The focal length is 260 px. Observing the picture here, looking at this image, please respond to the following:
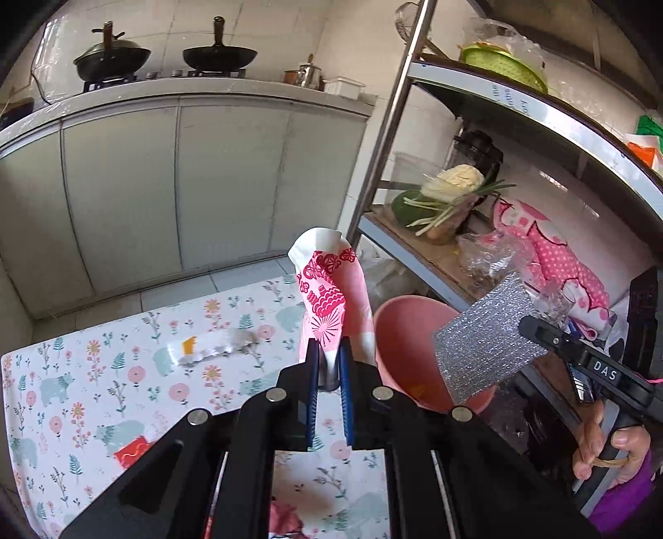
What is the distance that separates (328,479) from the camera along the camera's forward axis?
0.626 feet

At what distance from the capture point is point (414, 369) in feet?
1.59

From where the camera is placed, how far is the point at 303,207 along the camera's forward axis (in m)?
1.09

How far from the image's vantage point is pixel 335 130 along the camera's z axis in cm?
90.7

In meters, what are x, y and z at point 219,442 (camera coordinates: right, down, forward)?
(-0.035, 0.051, 0.064)

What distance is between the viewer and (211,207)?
823 mm

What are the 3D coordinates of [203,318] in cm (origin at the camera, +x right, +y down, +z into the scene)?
(-15.7, 4.6, 29.0)

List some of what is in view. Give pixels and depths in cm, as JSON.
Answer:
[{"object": "red-and-white wrapper", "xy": [327, 290], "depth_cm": 12.6}]

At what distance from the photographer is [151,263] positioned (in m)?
0.79

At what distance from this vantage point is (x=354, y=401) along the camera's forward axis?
0.08m

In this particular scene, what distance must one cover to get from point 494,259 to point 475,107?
1.712 ft

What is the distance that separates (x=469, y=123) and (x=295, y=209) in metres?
0.78

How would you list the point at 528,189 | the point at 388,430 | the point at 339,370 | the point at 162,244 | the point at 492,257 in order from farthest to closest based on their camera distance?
the point at 162,244, the point at 528,189, the point at 492,257, the point at 339,370, the point at 388,430

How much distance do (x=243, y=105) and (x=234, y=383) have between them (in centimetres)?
80.1

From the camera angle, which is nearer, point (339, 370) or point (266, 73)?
point (339, 370)

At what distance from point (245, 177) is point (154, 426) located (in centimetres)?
84.6

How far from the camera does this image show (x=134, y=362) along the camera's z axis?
21.8cm

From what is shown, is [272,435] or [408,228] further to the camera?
[408,228]
